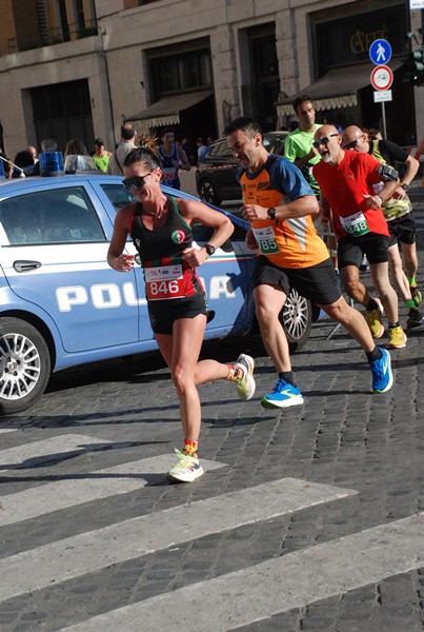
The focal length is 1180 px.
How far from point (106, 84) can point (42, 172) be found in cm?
3422

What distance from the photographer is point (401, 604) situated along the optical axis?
429 centimetres

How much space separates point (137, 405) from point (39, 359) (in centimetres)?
77

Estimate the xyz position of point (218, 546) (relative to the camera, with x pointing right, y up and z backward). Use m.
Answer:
(0.03, -1.00, -5.14)

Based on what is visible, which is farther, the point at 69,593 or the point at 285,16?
the point at 285,16

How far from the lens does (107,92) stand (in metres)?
42.7

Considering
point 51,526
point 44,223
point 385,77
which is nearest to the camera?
point 51,526

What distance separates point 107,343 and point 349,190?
85.5 inches

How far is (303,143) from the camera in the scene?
10.7 m

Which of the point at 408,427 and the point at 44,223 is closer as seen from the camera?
the point at 408,427

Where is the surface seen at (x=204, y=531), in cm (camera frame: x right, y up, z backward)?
(-3, -97, -536)

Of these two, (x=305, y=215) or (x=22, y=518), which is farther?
(x=305, y=215)

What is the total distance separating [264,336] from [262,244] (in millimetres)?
625

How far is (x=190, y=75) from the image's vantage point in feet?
130

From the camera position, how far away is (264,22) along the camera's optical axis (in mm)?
36188

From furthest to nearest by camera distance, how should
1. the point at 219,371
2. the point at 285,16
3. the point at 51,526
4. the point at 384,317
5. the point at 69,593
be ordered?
the point at 285,16 > the point at 384,317 > the point at 219,371 > the point at 51,526 > the point at 69,593

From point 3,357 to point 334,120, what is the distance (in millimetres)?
26237

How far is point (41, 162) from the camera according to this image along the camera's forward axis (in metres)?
9.41

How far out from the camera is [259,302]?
307 inches

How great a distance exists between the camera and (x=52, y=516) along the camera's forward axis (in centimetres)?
587

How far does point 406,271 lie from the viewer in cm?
1114

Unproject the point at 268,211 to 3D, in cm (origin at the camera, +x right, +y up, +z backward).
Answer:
(35, 65, -734)

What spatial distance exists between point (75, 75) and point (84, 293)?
3652cm
